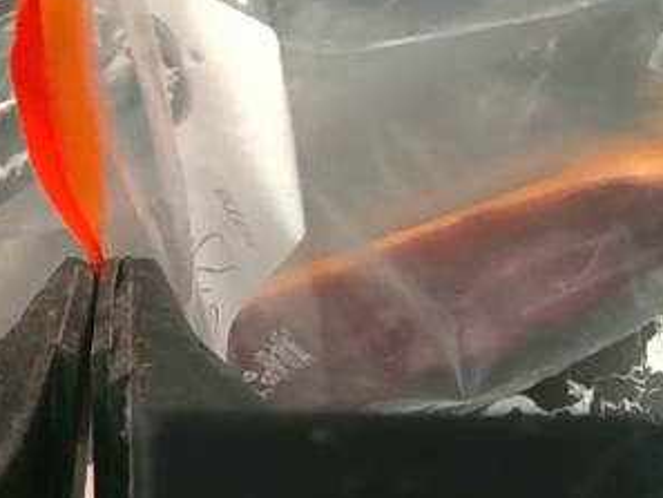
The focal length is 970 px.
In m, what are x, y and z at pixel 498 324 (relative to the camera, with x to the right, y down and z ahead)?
(0.048, 0.022, 0.306)

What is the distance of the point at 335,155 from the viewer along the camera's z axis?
32.1 centimetres

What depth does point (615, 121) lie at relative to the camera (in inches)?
11.88

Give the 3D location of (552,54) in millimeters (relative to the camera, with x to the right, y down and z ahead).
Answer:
(65, -60, 306)

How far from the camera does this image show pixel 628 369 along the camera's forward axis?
288mm

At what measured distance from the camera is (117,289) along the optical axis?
0.13m

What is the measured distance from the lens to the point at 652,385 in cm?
28.6

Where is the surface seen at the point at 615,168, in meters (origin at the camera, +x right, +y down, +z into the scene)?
(0.081, -0.024, 0.302)

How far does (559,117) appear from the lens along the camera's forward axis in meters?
0.30

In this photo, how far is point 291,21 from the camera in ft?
1.09

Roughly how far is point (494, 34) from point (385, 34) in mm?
35

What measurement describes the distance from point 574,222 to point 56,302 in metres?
0.21

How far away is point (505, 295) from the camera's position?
30.6 centimetres

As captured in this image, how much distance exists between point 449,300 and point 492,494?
27.5cm

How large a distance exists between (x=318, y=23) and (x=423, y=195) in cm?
7.0

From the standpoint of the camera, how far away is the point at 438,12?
319mm

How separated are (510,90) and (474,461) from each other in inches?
11.18
